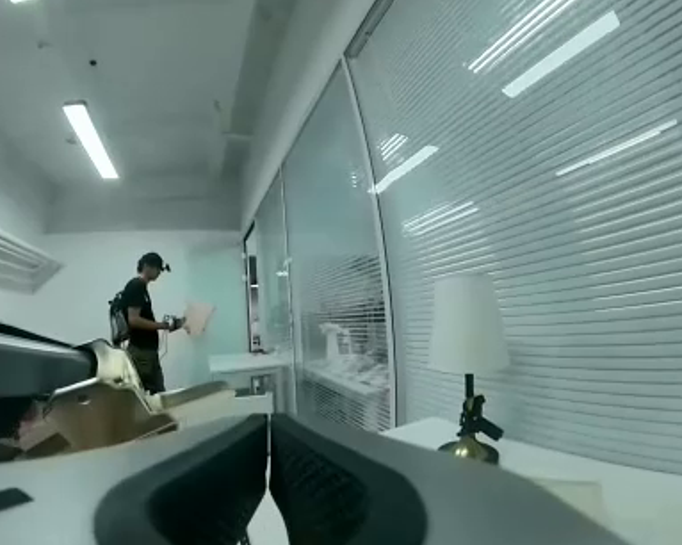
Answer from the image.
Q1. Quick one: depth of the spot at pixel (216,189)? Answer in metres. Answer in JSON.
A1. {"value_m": 3.846}

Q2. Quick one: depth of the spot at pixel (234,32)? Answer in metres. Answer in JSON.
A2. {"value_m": 1.749}

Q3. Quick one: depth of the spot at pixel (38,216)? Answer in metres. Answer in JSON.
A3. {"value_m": 2.289}

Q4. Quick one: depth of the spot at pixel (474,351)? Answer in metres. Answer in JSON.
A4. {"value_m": 0.473}

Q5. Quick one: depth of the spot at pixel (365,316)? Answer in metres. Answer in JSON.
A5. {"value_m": 1.166}

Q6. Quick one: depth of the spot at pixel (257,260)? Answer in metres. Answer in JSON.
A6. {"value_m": 3.092}

